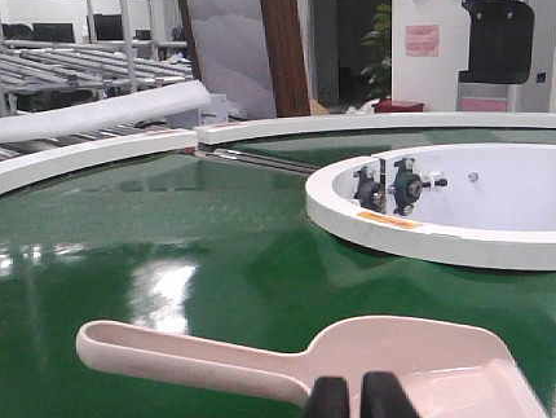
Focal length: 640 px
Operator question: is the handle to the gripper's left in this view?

Yes

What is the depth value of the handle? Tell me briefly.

From the viewpoint of this photo, the handle is 33.6 centimetres away.

